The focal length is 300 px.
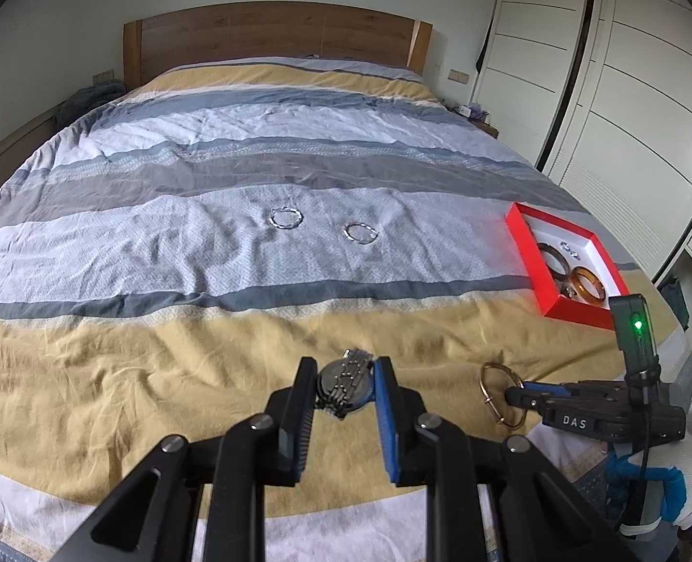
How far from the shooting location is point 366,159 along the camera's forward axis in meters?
0.53

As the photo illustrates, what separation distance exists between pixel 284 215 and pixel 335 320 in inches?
6.50

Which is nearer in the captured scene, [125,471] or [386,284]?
[125,471]

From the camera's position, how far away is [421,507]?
0.488ft

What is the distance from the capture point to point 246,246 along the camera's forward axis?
0.30 m

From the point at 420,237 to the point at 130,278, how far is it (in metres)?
0.34

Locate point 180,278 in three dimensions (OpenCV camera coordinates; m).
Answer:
(-0.161, -0.004, 0.258)

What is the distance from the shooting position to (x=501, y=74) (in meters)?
1.45

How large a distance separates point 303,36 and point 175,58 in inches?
29.65

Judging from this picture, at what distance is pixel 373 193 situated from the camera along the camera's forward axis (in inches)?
16.57

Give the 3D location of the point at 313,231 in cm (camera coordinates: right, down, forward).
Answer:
(-3.8, -5.7, 33.8)

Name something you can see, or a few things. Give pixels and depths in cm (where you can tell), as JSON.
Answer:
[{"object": "headboard", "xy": [272, 35]}, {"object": "silver metal watch", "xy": [345, 389], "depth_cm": 11.1}, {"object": "bangle", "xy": [484, 388]}]

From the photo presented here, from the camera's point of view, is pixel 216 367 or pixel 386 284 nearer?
pixel 216 367

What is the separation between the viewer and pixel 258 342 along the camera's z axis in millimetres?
224

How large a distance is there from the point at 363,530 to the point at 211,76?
4.984 ft

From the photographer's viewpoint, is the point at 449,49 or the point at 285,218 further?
the point at 449,49

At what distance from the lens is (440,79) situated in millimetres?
1674

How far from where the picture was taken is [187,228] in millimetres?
306
